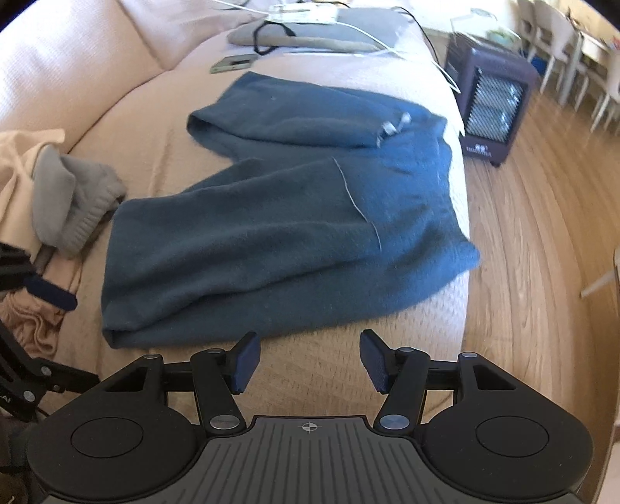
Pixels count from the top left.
> Quick one: depth of the point at (134, 343)? Measure in inches. Roughly is fine. Format: JSON
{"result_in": 7}
> Quick one: depth of the point at (324, 293)? Measure in inches. Roughly is fine. Format: JSON
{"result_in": 7}
> Quick one: depth of the point at (395, 392)? Measure in inches. Roughly is fine. Format: JSON
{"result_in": 3}
> Quick one: depth of the point at (446, 318)? Measure in inches. Roughly is fine. Format: JSON
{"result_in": 8}
> Quick one: depth of the point at (241, 176)? Measure in inches. Roughly is fine. Format: JSON
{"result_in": 9}
> Quick one: depth of the point at (119, 334)? Measure in inches. Roughly is fine. Format: JSON
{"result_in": 7}
> How far is the point at (241, 176) away from the point at (324, 293)? Measure in inches. Roughly is fine. Format: JSON
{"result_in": 5}
> Distance of the point at (371, 485) from camera < 0.71 in? Format: JSON
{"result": false}
